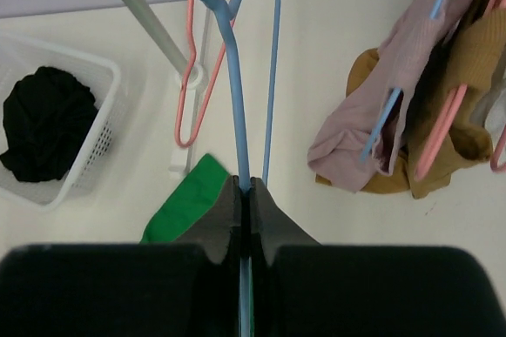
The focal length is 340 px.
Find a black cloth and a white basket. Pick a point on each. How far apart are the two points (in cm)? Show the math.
Black cloth: at (50, 112), depth ≈ 60.2 cm
White basket: at (1, 57), depth ≈ 67.1 cm
Gap across the image ≈ 18.1 cm
Depth gap = 67.1 - 60.2 = 6.9 cm
Total distance = √(gap across the image² + depth gap²) = √(18.1² + 6.9²) = 19.4 cm
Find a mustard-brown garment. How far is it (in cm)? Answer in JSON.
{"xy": [479, 45], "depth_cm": 18.6}
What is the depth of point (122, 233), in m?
0.573
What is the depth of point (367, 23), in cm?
59.2
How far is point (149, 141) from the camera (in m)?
0.615
